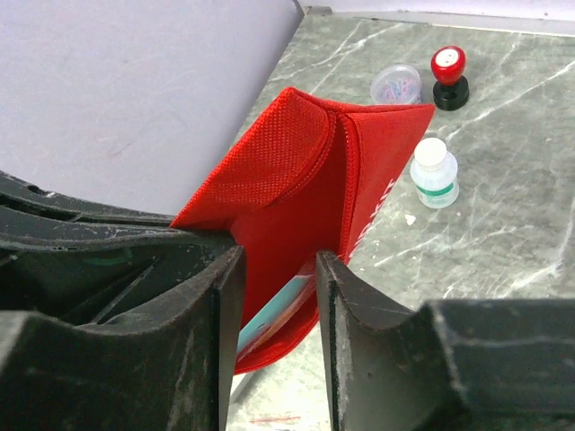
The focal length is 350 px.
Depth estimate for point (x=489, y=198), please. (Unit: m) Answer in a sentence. From the viewpoint of this photo, point (x=489, y=198) is 0.389 m away.
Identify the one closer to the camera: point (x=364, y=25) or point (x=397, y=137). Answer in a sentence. Of point (x=364, y=25) and point (x=397, y=137), the shallower in depth is point (x=397, y=137).
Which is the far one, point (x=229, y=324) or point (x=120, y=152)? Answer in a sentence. Comparing point (x=120, y=152) and point (x=229, y=324), the more distant object is point (x=120, y=152).
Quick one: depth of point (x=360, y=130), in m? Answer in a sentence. The range from the camera to point (x=360, y=130) is 0.139 m.
